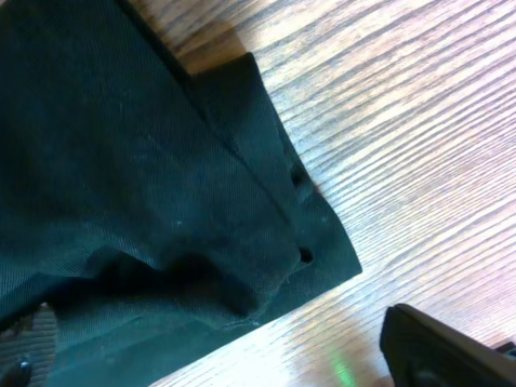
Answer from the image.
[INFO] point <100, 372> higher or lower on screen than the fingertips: lower
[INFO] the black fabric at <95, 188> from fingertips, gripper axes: left 46 millimetres, up 19 millimetres, forward 47 millimetres
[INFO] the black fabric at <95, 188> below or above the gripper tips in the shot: above
